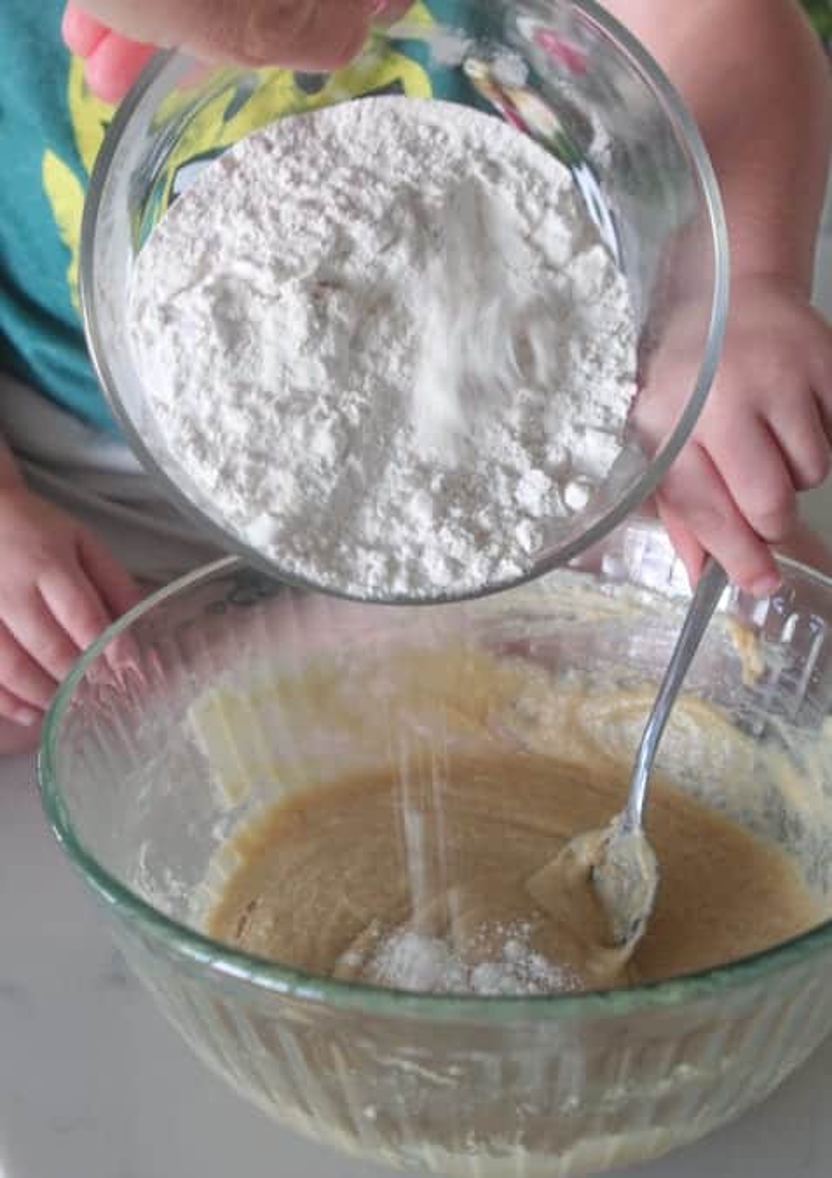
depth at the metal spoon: 708 millimetres
